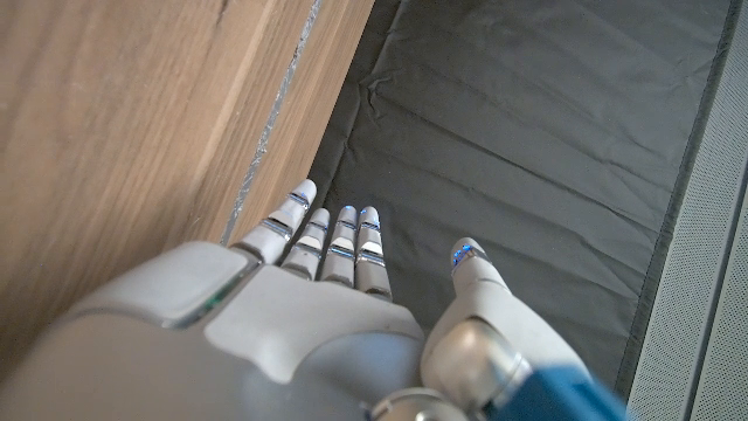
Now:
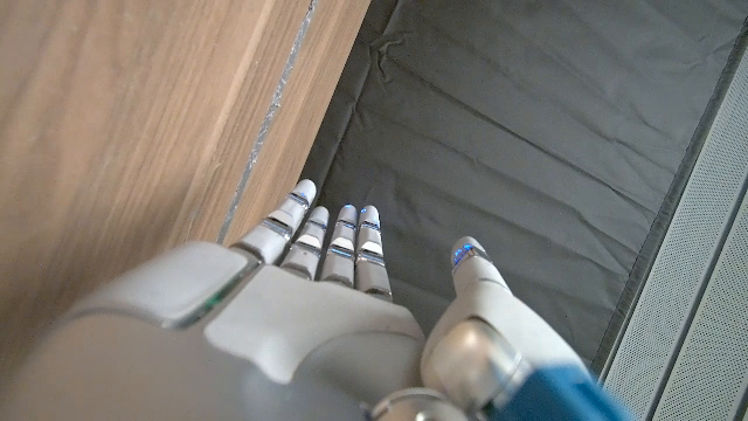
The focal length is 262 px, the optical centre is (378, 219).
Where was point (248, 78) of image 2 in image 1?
[228, 129]
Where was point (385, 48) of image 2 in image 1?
[374, 85]
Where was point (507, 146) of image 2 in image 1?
[502, 173]
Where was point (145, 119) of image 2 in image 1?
[101, 187]
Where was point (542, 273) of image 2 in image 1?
[549, 301]
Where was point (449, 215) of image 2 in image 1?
[448, 246]
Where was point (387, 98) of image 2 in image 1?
[378, 133]
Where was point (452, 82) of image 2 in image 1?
[442, 114]
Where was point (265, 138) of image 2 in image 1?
[252, 184]
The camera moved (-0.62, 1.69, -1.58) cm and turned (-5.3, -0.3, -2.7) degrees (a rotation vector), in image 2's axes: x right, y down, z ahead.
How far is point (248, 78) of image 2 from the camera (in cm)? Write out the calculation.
Same point in image 1: (228, 129)
Lens distortion: small, but non-square pixels can throw off triangulation
Depth: about 21.6 cm
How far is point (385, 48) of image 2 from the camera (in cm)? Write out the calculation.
Same point in image 1: (374, 85)
Lens distortion: small, but non-square pixels can throw off triangulation
Depth: about 54.2 cm
